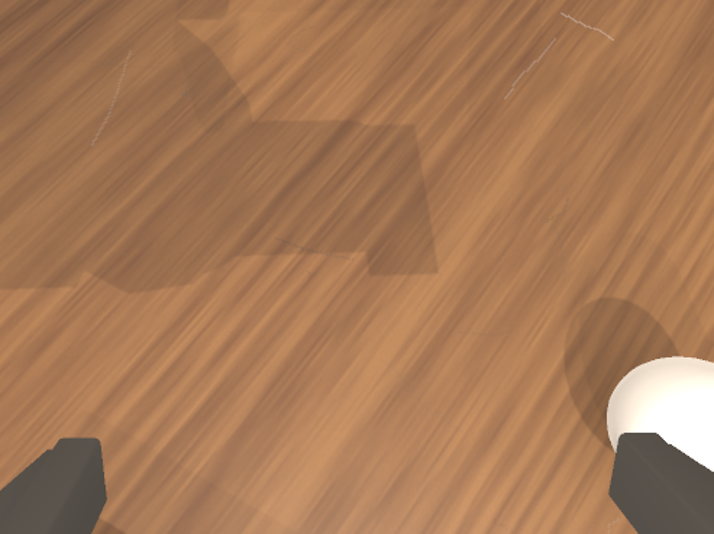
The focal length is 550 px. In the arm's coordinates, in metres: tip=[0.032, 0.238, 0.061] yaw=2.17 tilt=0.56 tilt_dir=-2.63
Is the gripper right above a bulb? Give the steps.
Bulb: pixel (700, 418)
Spot straight below the gripper: (316, 436)
Offset right in the picture ≈ 0.088 m
Offset up in the picture ≈ 0.005 m
Picture right, in the arm's axes = (cos(yaw), sin(yaw)) = (cos(2.17), sin(2.17)) = (-0.564, 0.826)
Picture up, in the arm's axes = (-sin(yaw), cos(yaw)) = (-0.826, -0.564)
Move = offset right * picture right + offset up * picture up = 0.088 * (-0.564, 0.826) + 0.005 * (-0.826, -0.564) = (-0.054, 0.070) m
New position = tip + move = (0.032, 0.238) + (-0.054, 0.070) = (-0.022, 0.308) m
Length of the move = sqrt((-0.054)^2 + 0.070^2) = 0.088 m
Lined up (within 0.02 m)? 0.088 >= 0.02, so no
